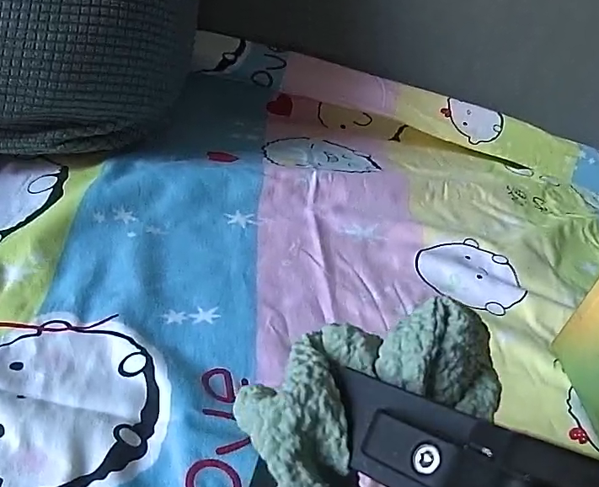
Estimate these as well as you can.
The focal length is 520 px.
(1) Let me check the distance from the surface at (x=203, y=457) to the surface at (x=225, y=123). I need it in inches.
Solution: Approx. 14.0 in.
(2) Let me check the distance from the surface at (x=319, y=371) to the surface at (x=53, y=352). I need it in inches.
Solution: Approx. 7.0 in.
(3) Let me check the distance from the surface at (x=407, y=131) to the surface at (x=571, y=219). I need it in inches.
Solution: Approx. 7.7 in.
